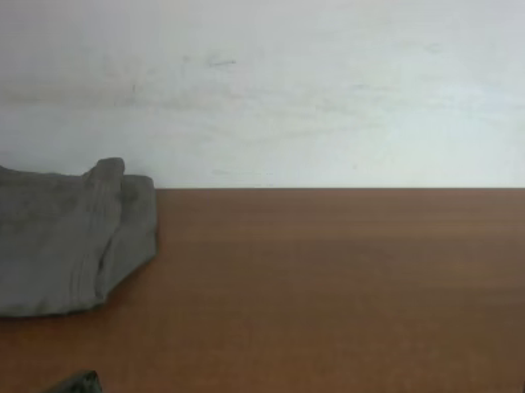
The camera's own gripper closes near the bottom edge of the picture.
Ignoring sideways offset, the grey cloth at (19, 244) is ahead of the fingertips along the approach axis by 30 cm.
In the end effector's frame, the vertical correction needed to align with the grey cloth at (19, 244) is 11 cm down.
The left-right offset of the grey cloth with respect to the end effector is 29 cm to the left.
